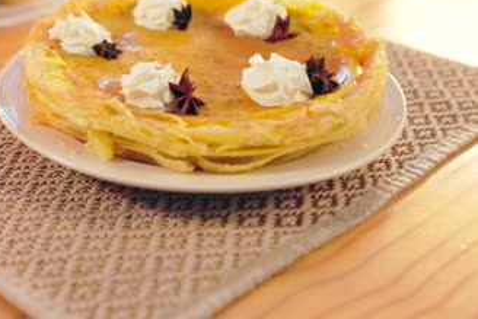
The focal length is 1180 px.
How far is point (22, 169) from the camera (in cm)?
78.8
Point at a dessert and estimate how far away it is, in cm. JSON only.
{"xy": [201, 73], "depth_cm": 81.4}
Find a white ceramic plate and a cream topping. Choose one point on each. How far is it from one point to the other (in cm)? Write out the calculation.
White ceramic plate: at (200, 181), depth ≈ 71.0 cm
Cream topping: at (276, 80), depth ≈ 75.7 cm
Difference in the image plane ≈ 8.1 cm
Depth difference = 75.7 − 71.0 = 4.7 cm
Straight-line distance = √(difference in the image plane² + depth difference²) = √(8.1² + 4.7²) = 9.4 cm
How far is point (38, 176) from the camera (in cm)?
77.8
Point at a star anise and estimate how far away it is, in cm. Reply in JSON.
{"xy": [185, 96], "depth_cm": 75.5}
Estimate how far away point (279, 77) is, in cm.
75.7
